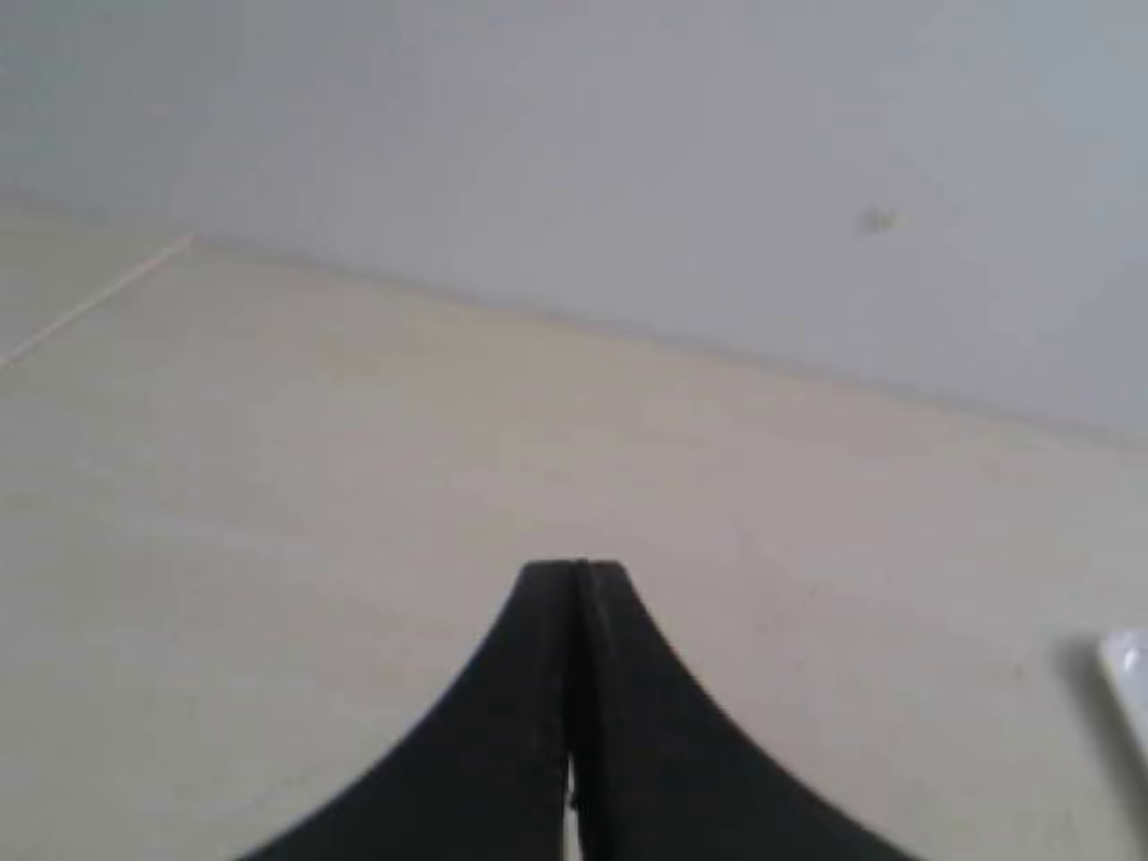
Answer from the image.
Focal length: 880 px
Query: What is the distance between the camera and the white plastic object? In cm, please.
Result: 46.9 cm
